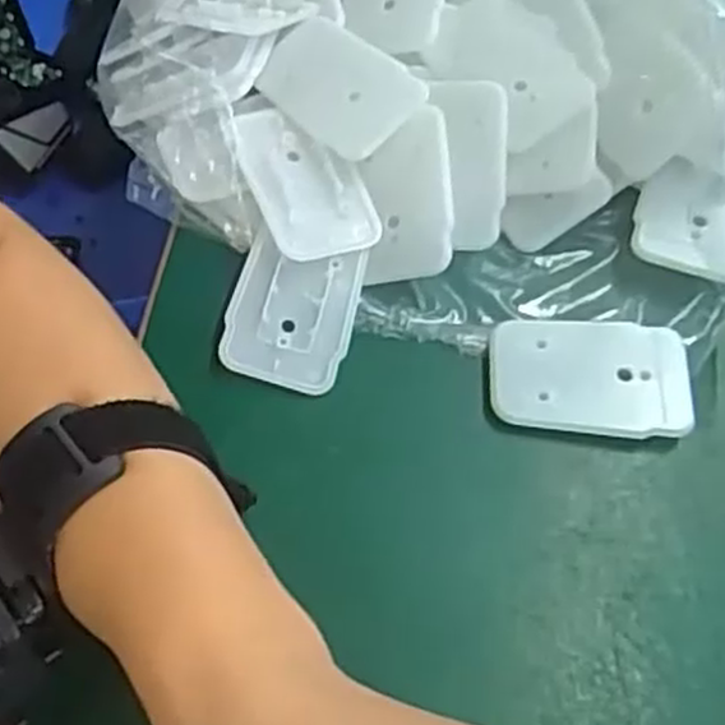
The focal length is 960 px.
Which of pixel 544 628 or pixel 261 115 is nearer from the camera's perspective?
pixel 544 628

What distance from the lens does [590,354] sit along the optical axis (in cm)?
35.7

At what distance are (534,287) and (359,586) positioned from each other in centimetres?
13.3

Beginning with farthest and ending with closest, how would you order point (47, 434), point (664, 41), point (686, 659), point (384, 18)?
point (384, 18)
point (664, 41)
point (686, 659)
point (47, 434)

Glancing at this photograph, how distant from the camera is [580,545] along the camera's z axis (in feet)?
1.094

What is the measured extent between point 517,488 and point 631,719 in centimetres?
7.8

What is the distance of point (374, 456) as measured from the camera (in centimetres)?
34.5

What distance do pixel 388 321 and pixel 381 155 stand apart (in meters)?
0.064

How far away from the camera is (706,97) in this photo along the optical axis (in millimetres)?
354

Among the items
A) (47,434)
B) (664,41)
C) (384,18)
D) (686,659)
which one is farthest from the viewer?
(384,18)

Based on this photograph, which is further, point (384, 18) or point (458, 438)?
point (384, 18)

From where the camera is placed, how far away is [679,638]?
323mm

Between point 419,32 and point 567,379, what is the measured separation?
5.94 inches

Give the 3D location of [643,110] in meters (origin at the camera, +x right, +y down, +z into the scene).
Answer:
(0.105, -0.095, 0.371)

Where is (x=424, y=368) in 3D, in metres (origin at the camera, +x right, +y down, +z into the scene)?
(0.022, 0.002, 0.359)

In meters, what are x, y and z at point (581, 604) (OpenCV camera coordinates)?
(0.070, 0.078, 0.325)

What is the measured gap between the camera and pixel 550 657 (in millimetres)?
319

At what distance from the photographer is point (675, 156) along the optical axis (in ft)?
1.222

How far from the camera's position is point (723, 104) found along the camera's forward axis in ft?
1.158

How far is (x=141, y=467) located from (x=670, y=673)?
18.0cm

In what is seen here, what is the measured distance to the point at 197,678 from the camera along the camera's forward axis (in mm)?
223

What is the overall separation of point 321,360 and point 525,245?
0.096 metres

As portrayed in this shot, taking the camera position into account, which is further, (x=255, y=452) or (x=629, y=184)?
(x=629, y=184)
